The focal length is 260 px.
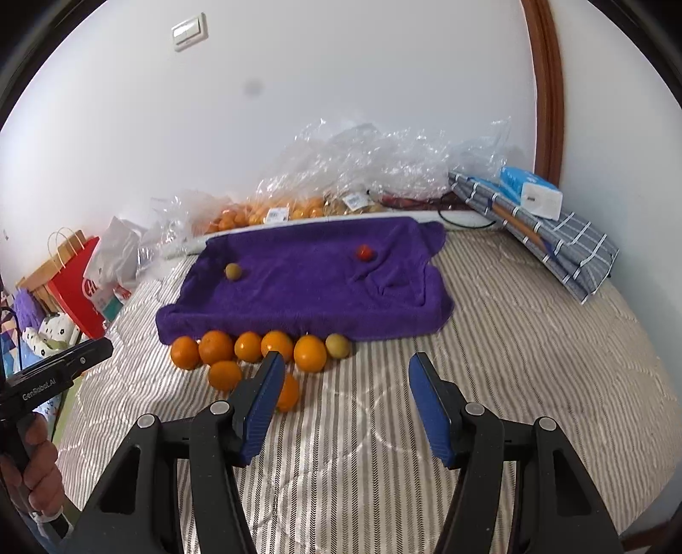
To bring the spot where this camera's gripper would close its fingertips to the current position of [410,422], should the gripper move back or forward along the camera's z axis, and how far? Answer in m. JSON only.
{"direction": "forward", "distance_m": 0.068}

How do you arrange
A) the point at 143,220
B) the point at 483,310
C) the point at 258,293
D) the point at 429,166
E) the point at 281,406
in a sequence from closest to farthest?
the point at 281,406
the point at 483,310
the point at 258,293
the point at 429,166
the point at 143,220

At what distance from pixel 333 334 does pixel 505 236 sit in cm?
34.9

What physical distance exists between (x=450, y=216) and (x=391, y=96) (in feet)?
0.953

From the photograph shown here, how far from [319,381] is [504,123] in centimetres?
64.4

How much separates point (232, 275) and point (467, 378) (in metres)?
0.338

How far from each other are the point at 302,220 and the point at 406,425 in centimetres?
35.7

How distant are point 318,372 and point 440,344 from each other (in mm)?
127

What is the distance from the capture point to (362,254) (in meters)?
0.359

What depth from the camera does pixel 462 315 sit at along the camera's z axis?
27.9cm

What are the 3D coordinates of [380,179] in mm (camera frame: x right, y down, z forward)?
(63, -203, 452)

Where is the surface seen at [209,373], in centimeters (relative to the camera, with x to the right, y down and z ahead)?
(-13.8, 8.4, 23.0)

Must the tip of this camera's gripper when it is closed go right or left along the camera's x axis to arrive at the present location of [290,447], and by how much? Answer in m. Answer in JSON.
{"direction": "left", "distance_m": 0.049}

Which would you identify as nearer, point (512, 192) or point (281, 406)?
point (281, 406)

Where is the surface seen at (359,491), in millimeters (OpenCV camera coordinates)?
(11, 155, 157)

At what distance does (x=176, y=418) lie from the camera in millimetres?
212

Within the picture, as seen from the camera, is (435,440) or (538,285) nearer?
(435,440)

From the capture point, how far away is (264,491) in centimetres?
16.0

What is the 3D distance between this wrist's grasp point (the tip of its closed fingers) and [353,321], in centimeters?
12.7

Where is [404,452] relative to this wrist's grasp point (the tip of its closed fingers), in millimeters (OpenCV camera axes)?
(45, 94, 48)

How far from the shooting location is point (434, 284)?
274mm

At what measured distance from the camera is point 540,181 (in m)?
0.347

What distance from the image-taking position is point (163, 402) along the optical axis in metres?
0.229

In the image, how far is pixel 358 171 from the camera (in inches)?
18.89

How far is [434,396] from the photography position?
0.082 metres

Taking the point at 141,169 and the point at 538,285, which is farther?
the point at 141,169

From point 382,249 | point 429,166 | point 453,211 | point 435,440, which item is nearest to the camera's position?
point 435,440
